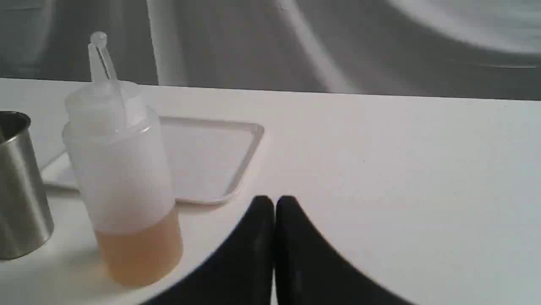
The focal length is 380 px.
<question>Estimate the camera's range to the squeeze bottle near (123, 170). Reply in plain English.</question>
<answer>From where the picture was taken, the squeeze bottle near (123, 170) is about 28.7cm away.</answer>
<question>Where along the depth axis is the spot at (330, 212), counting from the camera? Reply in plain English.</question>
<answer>The distance from the camera to the spot at (330, 212) comes out to 42.4cm.</answer>
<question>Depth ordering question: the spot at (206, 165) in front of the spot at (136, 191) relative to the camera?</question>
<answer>no</answer>
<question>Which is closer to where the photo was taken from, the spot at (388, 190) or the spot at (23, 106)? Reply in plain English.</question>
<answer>In this photo, of the spot at (388, 190) and the spot at (23, 106), the one closer to the camera is the spot at (388, 190).</answer>
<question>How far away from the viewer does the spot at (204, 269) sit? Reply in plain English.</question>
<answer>The distance from the camera to the spot at (204, 269) is 7.5cm.</answer>
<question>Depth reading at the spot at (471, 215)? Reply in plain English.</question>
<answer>From the viewpoint of this photo, the spot at (471, 215) is 42.1cm away.</answer>
